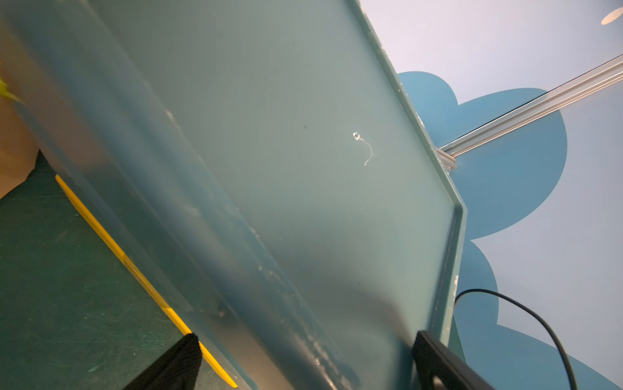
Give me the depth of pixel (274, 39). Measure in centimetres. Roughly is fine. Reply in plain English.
The depth of pixel (274, 39) is 9 centimetres.
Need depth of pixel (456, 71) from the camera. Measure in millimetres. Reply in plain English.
The distance between the lens and pixel (456, 71) is 490 millimetres.
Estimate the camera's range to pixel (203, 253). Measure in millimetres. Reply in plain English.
The z-distance from the camera to pixel (203, 253) is 56 millimetres.
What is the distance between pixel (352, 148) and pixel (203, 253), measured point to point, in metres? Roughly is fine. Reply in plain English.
In the real scene, pixel (352, 148) and pixel (203, 253) are separated by 0.08 metres, point to point.
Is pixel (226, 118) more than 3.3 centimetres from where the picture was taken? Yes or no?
Yes
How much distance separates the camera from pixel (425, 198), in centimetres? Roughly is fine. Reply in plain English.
Pixel (425, 198) appears at a camera distance of 15 centimetres.
